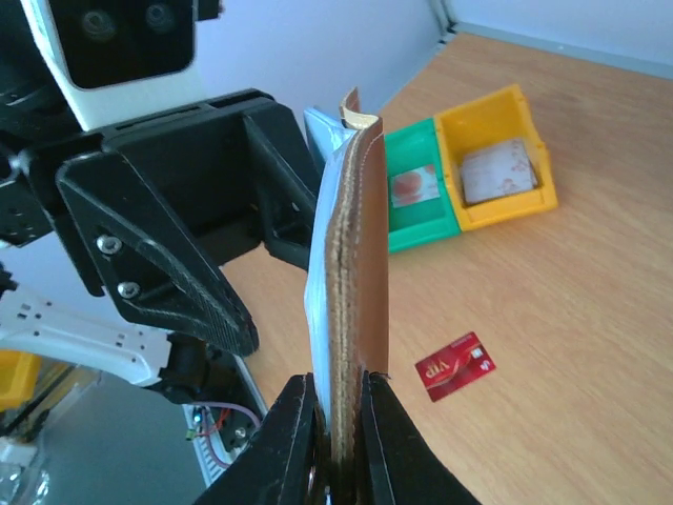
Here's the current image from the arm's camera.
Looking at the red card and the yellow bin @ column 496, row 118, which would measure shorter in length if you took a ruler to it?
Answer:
The red card
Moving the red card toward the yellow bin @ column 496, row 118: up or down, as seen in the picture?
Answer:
Up
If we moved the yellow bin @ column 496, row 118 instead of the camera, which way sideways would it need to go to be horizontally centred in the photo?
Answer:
Left
